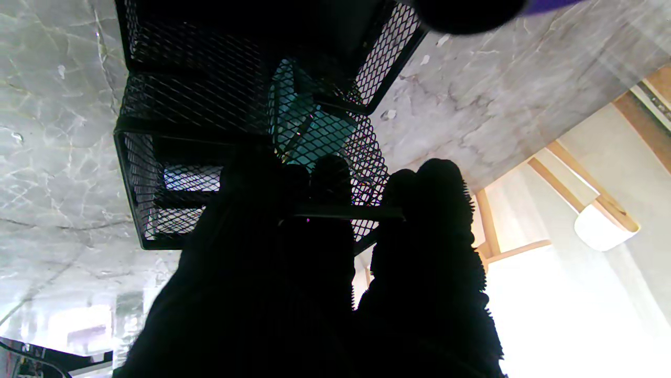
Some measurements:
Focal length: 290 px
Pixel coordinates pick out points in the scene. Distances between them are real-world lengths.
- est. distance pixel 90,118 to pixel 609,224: 18.1 inches.
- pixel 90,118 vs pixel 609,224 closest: Pixel 90,118.
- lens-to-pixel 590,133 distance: 12.9 inches.
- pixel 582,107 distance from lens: 12.1 inches.
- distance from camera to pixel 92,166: 7.4 inches.
